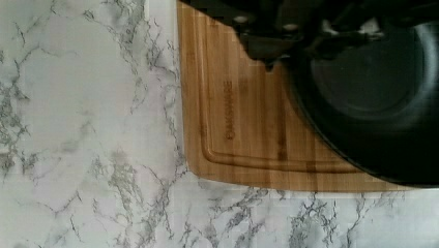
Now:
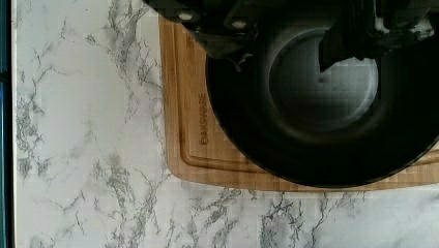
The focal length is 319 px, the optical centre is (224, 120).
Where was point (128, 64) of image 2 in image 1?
[135, 45]
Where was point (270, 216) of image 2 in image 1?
[301, 218]
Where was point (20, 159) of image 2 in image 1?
[0, 154]
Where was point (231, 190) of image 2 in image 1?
[256, 190]
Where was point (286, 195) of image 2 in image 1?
[319, 195]
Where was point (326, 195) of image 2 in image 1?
[363, 195]
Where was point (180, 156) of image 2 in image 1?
[201, 152]
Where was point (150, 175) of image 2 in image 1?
[161, 173]
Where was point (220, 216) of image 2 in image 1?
[243, 218]
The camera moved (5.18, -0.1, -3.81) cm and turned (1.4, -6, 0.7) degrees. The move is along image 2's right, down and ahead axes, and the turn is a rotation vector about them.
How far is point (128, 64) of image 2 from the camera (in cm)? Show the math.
Same point in image 1: (135, 45)
Lens distortion: small
Without the rotation = (135, 45) rotated by (-1.4, 6, -0.7) degrees = (170, 56)
Disparity in x = 170 − 128 = 42 px
Pixels from centre = 170 − 224 = -54 px
Depth = (focal length × move right − pixels from centre × move ahead) ÷ disparity = (319 × 5.18 − (-54) × (-3.81)) ÷ 42 = (1652.42 − 205.74) ÷ 42 = 1446.68 ÷ 42 = 34.4 cm
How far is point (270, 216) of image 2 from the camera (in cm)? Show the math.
Same point in image 1: (301, 218)
Lens distortion: small
Without the rotation = (301, 218) rotated by (-1.4, 6, -0.7) degrees = (339, 229)
Disparity in x = 339 − 270 = 69 px
Pixels from centre = 339 − 224 = 115 px
Depth = (focal length × move right − pixels from centre × move ahead) ÷ disparity = (319 × 5.18 − 115 × (-3.81)) ÷ 69 = (1652.42 − (-438.15)) ÷ 69 = 2090.57 ÷ 69 = 30.3 cm
